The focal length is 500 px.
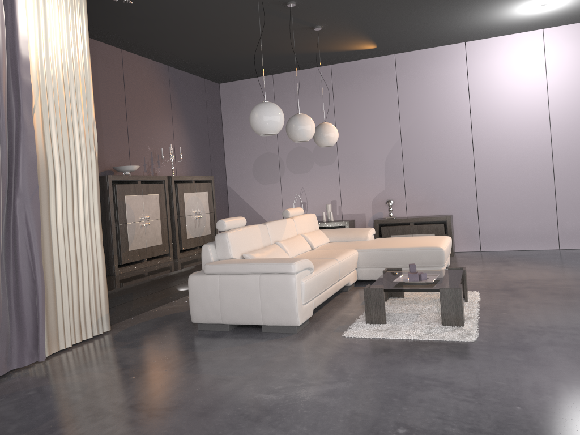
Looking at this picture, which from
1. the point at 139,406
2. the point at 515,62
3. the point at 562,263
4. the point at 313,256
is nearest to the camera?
the point at 139,406

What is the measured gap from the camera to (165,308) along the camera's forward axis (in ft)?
16.1

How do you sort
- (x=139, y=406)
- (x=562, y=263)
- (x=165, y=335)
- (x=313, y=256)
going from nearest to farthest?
(x=139, y=406)
(x=165, y=335)
(x=313, y=256)
(x=562, y=263)

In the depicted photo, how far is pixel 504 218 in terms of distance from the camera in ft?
23.1

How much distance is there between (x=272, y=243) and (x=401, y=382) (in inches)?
96.6

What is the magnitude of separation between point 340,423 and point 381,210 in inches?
221

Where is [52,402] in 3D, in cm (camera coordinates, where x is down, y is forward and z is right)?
(114, 273, -129)

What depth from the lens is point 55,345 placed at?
143 inches

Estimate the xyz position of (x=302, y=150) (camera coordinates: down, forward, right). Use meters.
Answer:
(-0.67, 8.10, 0.20)

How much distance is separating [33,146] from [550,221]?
20.8 feet

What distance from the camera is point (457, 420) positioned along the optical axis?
218 centimetres

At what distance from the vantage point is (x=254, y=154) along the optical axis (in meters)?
8.41

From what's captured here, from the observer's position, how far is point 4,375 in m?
3.25

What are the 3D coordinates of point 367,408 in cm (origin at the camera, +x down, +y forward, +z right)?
(102, 237, 37)

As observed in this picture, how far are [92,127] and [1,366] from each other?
1.92 metres

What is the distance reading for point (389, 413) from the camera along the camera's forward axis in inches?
90.3

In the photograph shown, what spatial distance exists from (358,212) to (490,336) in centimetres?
453

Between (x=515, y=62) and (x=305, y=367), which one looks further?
(x=515, y=62)

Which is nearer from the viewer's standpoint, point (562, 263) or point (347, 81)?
point (562, 263)

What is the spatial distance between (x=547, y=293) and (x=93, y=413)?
3.72 m

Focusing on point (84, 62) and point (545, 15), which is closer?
point (84, 62)

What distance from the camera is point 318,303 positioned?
13.4 feet

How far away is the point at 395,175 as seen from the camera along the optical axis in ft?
24.8
